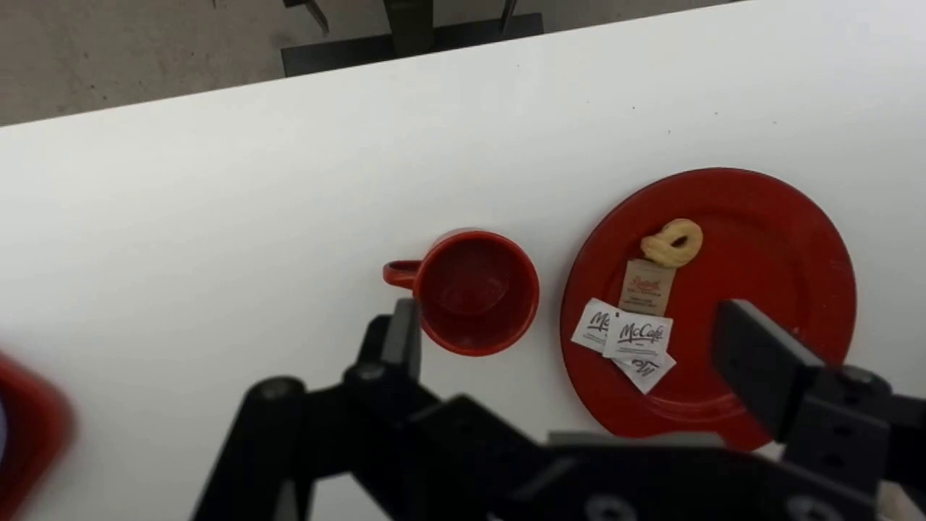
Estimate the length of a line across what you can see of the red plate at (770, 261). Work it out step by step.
True span ≈ 26.4 cm
Edges: (565, 289), (854, 322)
Span in the image = √((854 − 565)² + (322 − 289)²) = 291 px
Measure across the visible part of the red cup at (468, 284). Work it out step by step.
True span ≈ 9.5 cm
Edges: (435, 242), (514, 342)
Span in the image = √((514 − 435)² + (342 − 242)²) = 127 px
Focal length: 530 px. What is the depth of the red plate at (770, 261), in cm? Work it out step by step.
Depth = focal length × true span / span in the image = 530 × 26.4 / 291 = 48.1 cm
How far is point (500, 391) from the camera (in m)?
0.485
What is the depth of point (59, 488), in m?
0.483
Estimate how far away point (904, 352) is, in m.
0.497
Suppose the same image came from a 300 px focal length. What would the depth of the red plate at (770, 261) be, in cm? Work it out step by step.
Depth = focal length × true span / span in the image = 300 × 26.4 / 291 = 27.2 cm
